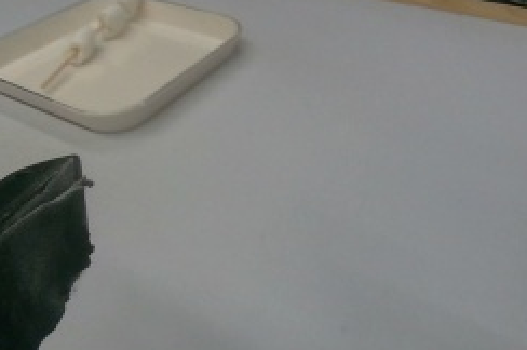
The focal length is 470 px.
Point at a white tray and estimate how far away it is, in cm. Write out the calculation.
Position in the image: (176, 42)
Edge pixels: (21, 101), (221, 15)
Size in pixels = √((221 − 21)² + (101 − 15)²) = 218 px
Real size ≈ 15.9 cm
Depth = focal length × real size / size in pixels = 470 × 15.9 / 218 = 34.3 cm
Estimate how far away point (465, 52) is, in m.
0.352
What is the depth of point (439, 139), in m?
0.270
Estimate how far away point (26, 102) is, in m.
0.294
